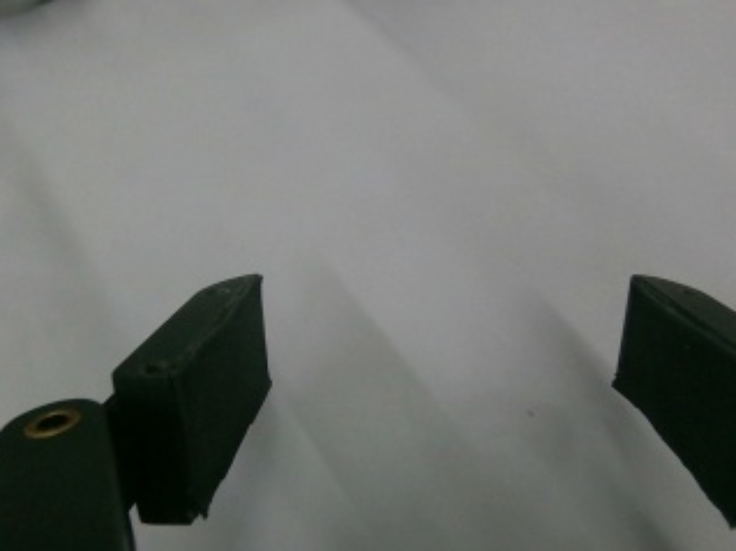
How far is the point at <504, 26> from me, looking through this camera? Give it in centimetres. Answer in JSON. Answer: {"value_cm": 16.4}
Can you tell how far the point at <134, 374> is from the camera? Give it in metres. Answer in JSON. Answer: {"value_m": 0.066}
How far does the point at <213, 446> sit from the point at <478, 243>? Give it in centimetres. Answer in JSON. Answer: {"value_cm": 8.1}
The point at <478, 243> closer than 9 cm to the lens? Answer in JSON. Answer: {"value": false}
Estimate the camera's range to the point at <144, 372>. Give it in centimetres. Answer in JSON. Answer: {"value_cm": 6.7}
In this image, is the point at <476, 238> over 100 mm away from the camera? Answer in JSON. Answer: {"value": true}
